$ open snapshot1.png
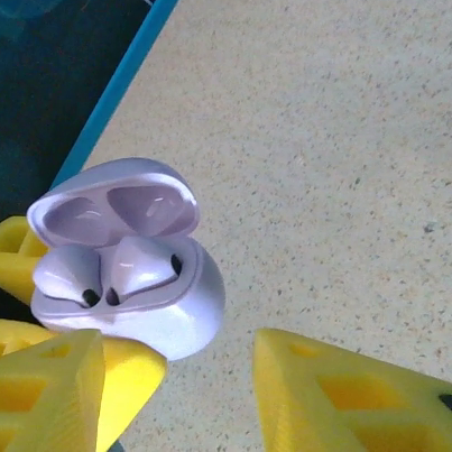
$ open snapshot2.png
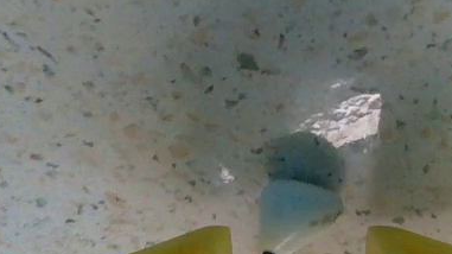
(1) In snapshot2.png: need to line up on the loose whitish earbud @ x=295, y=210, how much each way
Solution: Left 0.0 in and up 0.4 in
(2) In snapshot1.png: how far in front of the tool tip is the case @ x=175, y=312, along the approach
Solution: 0.2 in
